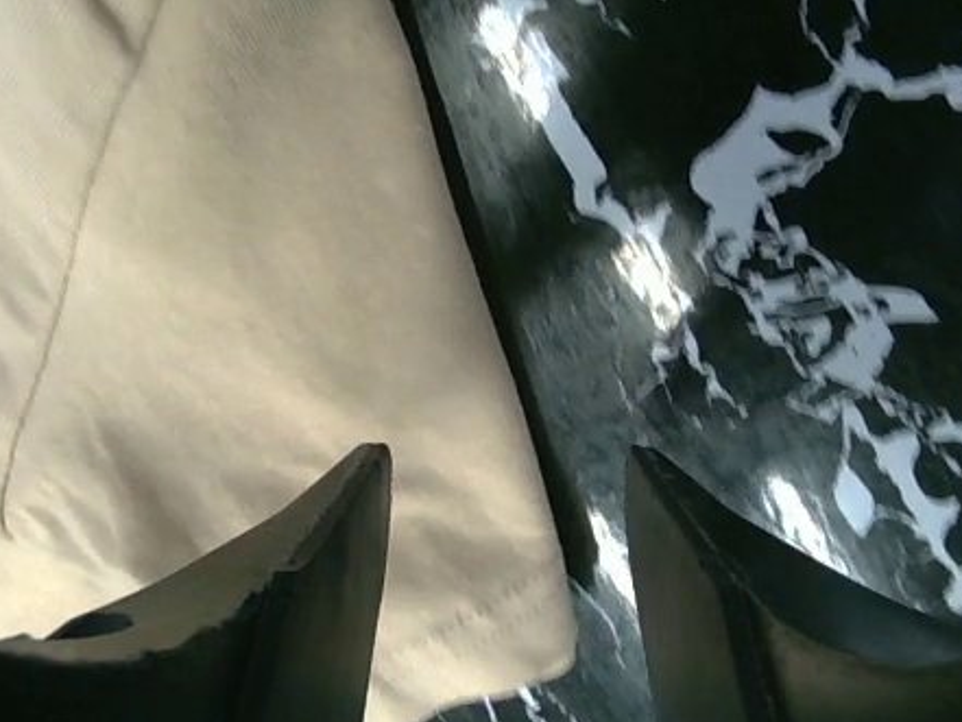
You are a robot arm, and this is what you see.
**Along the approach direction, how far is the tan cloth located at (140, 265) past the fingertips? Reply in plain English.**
The fingertips would draw even with the tan cloth located at (140, 265) after a forward move of 3.4 cm.

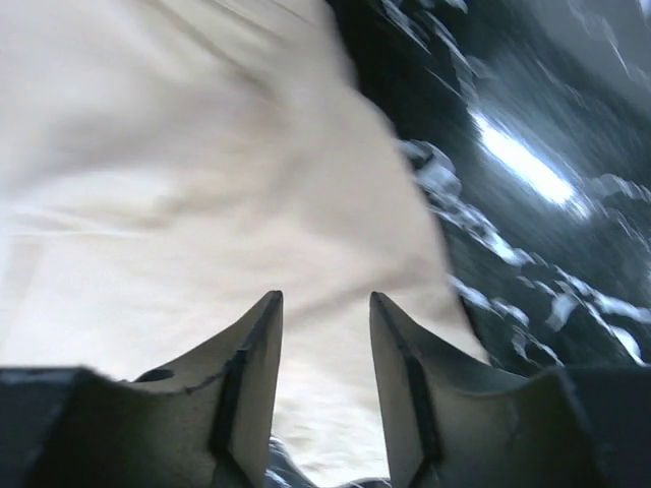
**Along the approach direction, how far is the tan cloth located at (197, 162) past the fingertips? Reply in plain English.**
The fingertips would draw even with the tan cloth located at (197, 162) after a forward move of 10.1 cm.

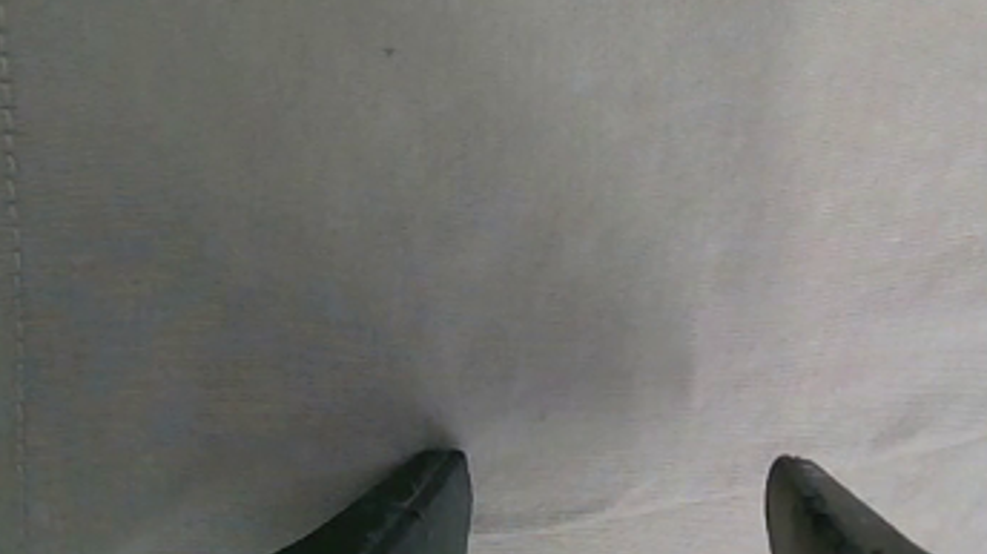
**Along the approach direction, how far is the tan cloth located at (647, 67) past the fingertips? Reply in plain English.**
The fingertips would draw even with the tan cloth located at (647, 67) after a forward move of 3.9 cm.

